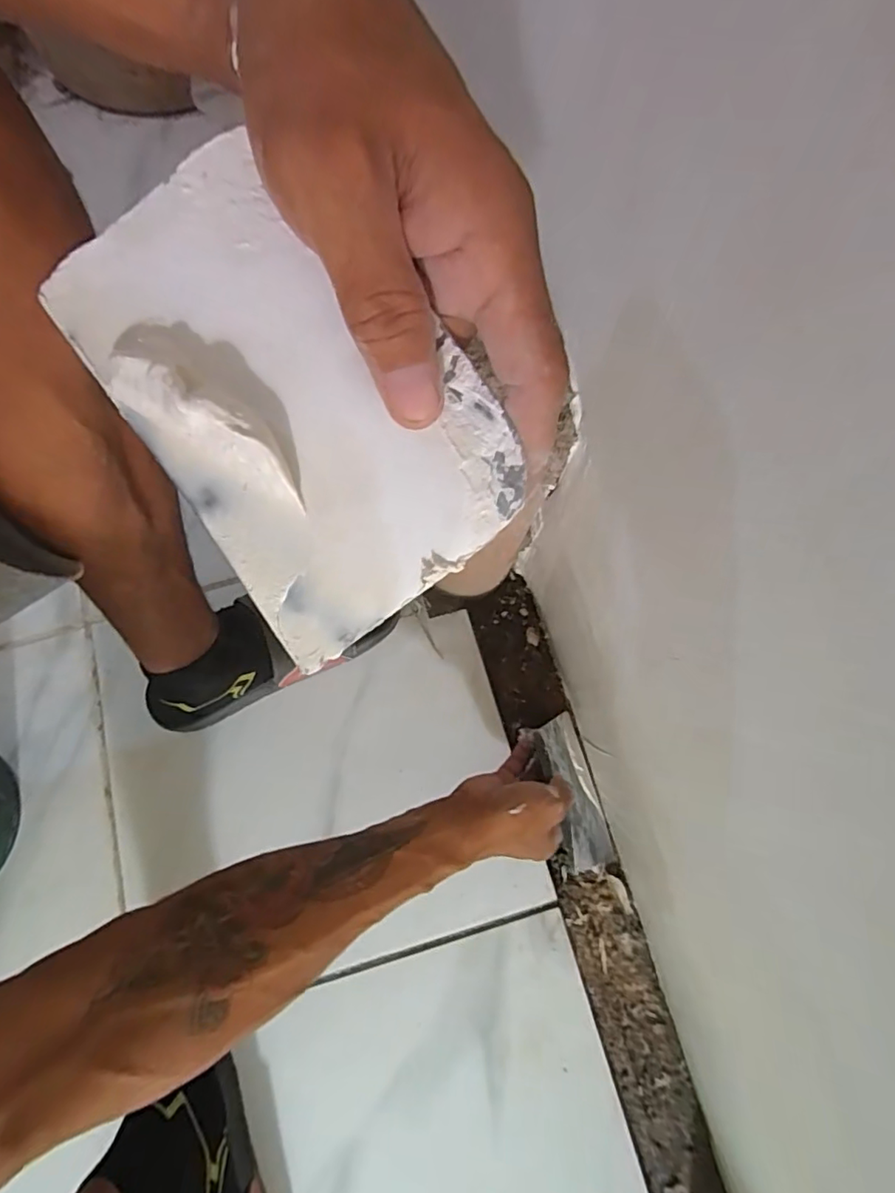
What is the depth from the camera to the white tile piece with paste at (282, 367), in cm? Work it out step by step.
Opposite edges: (154, 188), (434, 584)
Physical size across the view: about 14.2 cm
Apparent size = sqrt((434 - 154)^2 + (584 - 188)^2) = 485 px
Focal length: about 560 px
Depth = focal length * physical size / apparent size = 560 * 14.2 / 485 = 16.4 cm
